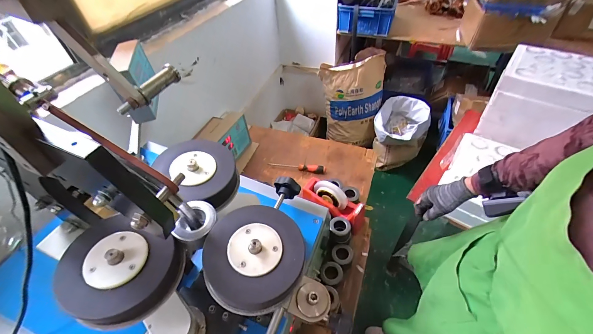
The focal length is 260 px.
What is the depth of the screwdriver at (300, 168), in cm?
99.9
